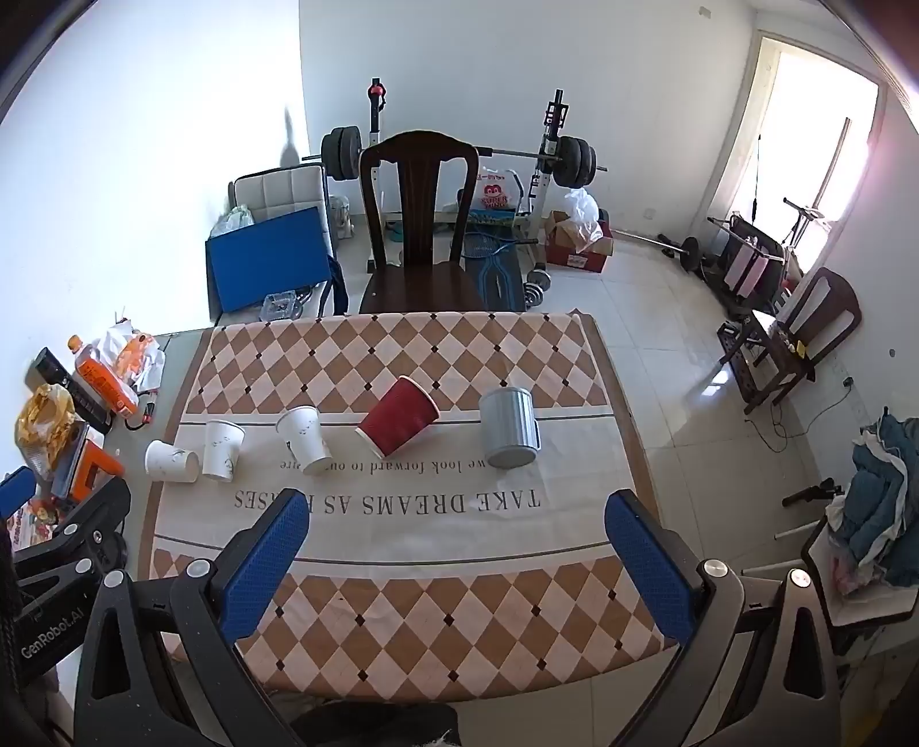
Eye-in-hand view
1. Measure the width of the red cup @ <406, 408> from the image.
Approximately 7.5 cm
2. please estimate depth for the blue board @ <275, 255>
Approximately 111.3 cm
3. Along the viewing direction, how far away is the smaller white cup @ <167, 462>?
Approximately 44.2 cm
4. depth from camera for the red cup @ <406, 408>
Approximately 52.0 cm
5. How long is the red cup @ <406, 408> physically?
Approximately 11.4 cm
